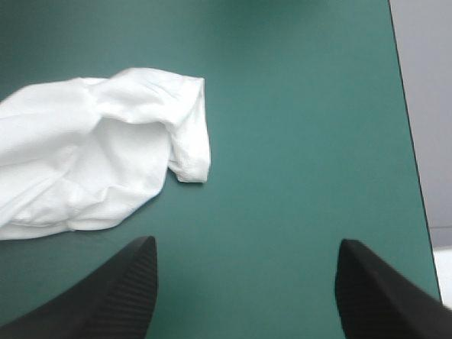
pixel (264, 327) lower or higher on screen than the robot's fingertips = Lower.
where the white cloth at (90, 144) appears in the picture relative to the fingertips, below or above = Above.
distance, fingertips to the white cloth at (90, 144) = 230 mm.
